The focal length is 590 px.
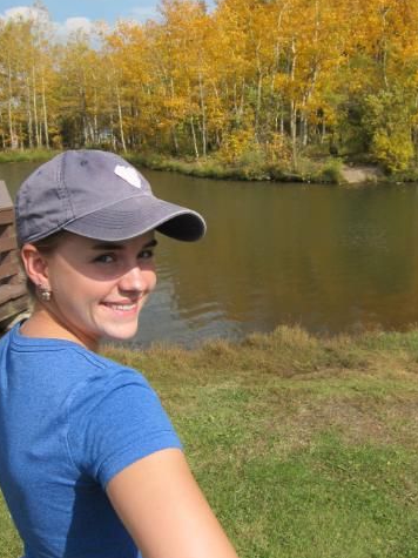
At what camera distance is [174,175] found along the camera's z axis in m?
35.8

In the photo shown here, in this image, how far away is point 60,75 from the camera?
5062 centimetres

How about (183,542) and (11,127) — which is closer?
(183,542)

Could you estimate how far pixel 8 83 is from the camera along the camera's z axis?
50.7 meters

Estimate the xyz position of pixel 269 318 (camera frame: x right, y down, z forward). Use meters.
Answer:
(1.17, 0.77, 11.42)

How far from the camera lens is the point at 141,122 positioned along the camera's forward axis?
44355mm

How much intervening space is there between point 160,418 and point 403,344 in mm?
7327

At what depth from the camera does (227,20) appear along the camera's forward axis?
3574cm

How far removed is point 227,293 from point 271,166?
2066 cm

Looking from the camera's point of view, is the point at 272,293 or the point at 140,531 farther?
the point at 272,293

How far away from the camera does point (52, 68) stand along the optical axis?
5076 cm

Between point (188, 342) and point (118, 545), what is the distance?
914 cm

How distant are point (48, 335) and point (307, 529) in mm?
2704

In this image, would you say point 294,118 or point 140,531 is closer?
point 140,531

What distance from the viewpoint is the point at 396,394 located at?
555 cm

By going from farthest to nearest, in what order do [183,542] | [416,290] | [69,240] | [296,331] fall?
[416,290] > [296,331] > [69,240] > [183,542]

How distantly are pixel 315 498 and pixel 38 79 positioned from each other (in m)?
52.4

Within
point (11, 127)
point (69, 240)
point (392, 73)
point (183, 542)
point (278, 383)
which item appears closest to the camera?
point (183, 542)

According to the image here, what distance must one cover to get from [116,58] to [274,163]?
1796 centimetres

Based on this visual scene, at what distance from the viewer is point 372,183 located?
30019mm

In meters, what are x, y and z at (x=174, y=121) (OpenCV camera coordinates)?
(-2.34, -10.65, 39.67)

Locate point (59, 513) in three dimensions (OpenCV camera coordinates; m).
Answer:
(-0.30, 0.48, 1.24)

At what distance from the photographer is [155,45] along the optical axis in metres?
38.3
